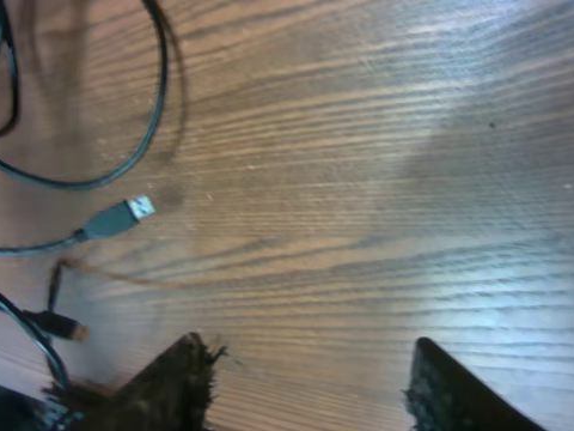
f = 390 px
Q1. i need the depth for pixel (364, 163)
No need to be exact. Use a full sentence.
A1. The distance from the camera to pixel (364, 163) comes out to 0.19 metres.

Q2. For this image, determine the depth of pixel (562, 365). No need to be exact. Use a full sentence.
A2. From the viewpoint of this photo, pixel (562, 365) is 0.18 metres away.

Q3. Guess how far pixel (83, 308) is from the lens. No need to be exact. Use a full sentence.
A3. Looking through the camera, pixel (83, 308) is about 0.41 metres away.

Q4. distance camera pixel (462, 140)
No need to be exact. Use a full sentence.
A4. Along the camera's viewing axis, pixel (462, 140) is 0.16 metres out.

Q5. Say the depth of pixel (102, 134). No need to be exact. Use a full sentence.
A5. Pixel (102, 134) is at a depth of 0.29 metres.

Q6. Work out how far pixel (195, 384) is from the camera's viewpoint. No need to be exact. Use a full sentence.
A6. In camera coordinates, pixel (195, 384) has a depth of 0.08 metres.

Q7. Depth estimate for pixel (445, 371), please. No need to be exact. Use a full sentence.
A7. Pixel (445, 371) has a depth from the camera of 0.07 metres.

